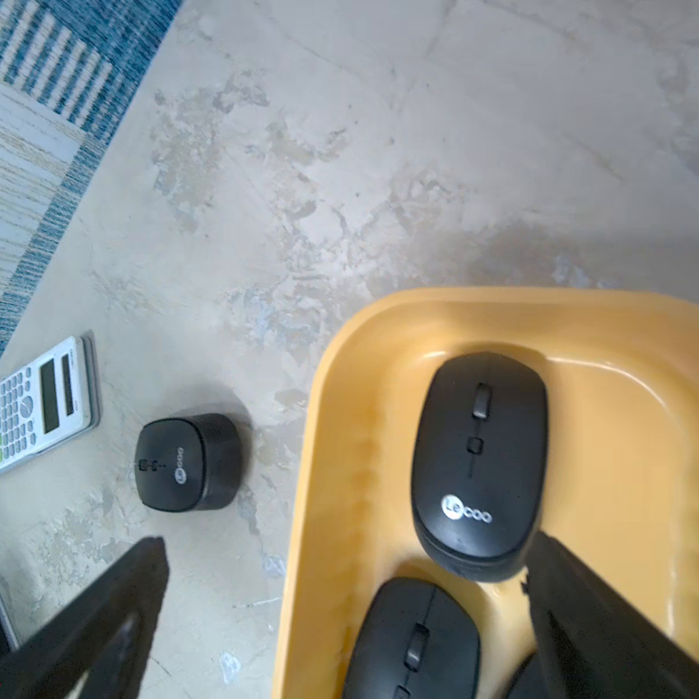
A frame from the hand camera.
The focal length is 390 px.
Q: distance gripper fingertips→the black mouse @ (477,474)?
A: Distance is 9.9 centimetres.
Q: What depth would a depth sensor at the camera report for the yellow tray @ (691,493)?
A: 16.4 centimetres from the camera.
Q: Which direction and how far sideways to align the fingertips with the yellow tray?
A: About 14.4 centimetres right, I think.
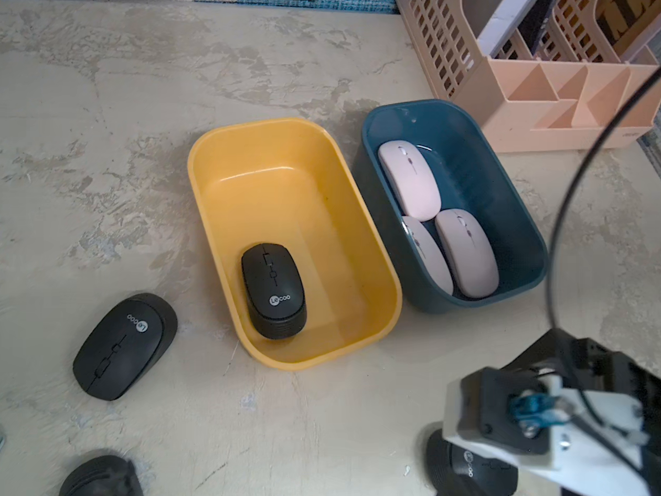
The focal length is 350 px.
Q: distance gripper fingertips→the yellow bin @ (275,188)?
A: Distance is 36.5 centimetres.
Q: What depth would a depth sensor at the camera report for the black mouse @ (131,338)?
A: 30.7 centimetres from the camera.
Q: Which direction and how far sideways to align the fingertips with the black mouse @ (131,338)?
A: About 14.4 centimetres left, I think.
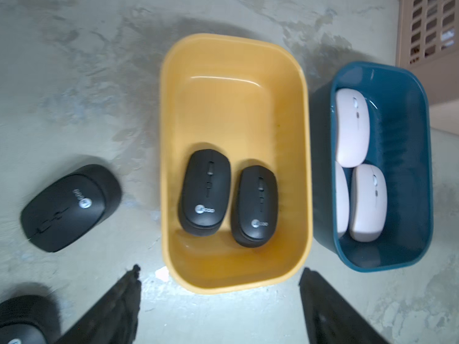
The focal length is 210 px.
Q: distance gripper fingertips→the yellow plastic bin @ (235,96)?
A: Distance is 22.9 centimetres.
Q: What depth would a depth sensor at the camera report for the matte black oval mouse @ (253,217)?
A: 24.9 centimetres from the camera.
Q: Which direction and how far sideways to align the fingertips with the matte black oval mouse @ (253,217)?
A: About 3.4 centimetres right, I think.
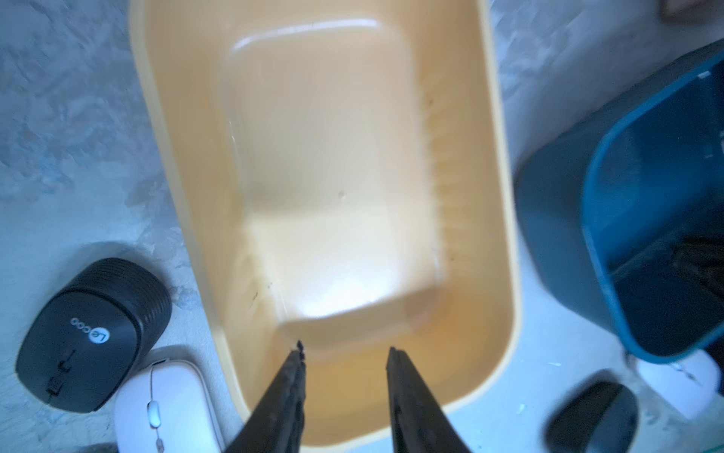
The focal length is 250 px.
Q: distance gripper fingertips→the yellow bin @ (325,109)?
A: Distance is 14.7 centimetres.
